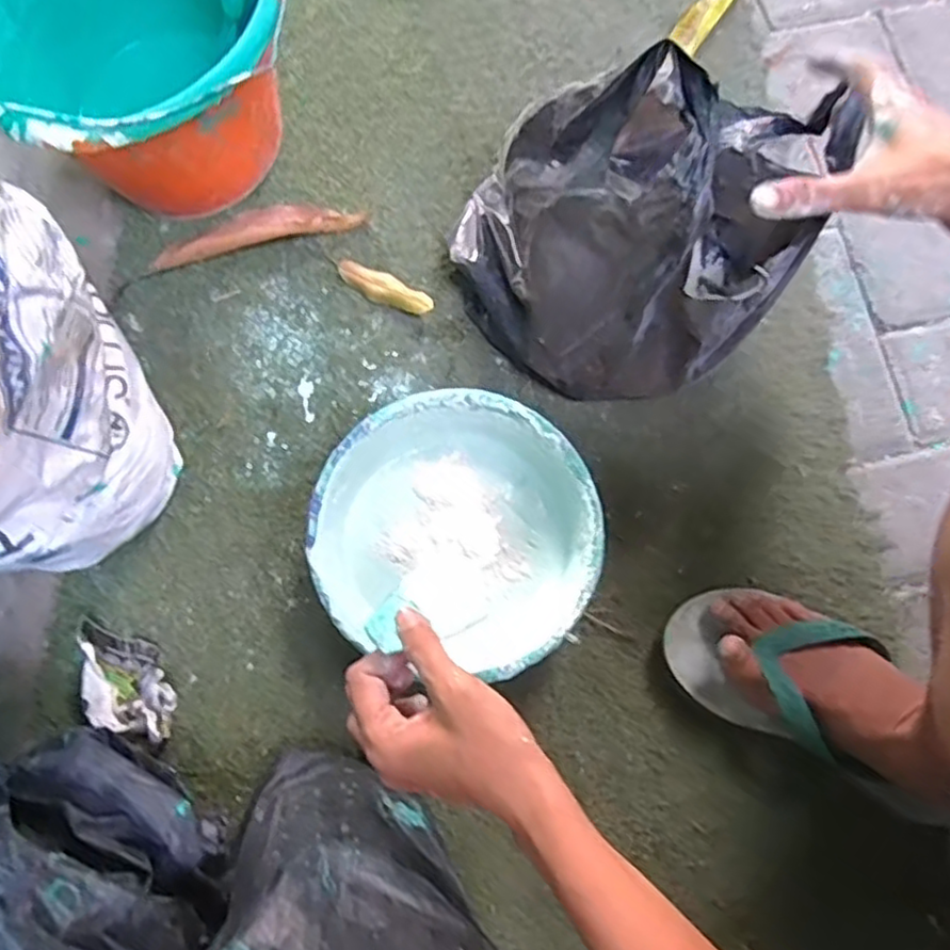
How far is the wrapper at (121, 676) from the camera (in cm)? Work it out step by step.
Edge pixels: (83, 621), (161, 747)
Actual size ~ 10.6 cm
Size in the image = sqrt((161 - 83)**2 + (747 - 621)**2) = 148 px
Focal length ~ 730 px
Depth = focal length * actual size / size in the image = 730 * 10.6 / 148 = 52.3 cm
